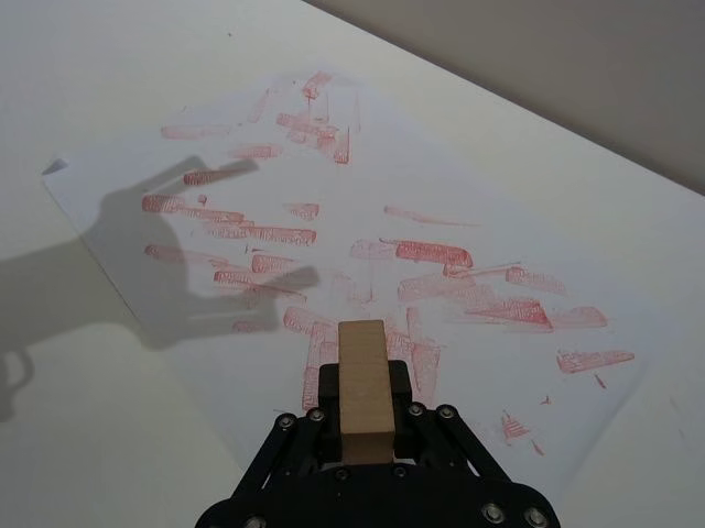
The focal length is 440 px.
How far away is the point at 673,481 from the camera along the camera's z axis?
0.185 metres

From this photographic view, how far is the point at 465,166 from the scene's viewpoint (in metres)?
0.280

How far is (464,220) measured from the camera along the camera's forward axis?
0.834ft

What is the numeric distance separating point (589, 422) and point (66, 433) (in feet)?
0.735

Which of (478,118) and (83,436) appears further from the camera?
(478,118)

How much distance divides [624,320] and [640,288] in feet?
0.087

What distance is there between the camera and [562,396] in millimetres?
201

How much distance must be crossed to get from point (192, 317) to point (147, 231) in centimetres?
5.8

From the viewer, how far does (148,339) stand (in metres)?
0.195

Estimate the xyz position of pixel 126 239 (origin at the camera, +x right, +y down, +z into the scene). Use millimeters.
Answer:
(-116, -13, 222)

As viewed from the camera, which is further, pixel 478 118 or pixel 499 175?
pixel 478 118

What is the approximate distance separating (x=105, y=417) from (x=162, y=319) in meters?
0.046

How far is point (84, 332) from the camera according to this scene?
0.641 feet

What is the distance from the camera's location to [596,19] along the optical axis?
0.271m

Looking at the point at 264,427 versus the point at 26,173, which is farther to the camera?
the point at 26,173

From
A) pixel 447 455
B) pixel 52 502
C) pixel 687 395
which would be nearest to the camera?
pixel 447 455

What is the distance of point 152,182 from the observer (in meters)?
0.245

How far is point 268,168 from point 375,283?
0.324 ft

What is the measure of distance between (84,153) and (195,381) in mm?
160

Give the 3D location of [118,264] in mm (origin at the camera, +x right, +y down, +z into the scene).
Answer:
(-116, 0, 214)

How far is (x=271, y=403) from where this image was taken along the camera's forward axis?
0.605 feet

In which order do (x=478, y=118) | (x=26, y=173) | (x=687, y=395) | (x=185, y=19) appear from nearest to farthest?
(x=687, y=395)
(x=26, y=173)
(x=478, y=118)
(x=185, y=19)

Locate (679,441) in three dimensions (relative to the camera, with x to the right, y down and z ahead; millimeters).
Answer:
(149, 80, 195)
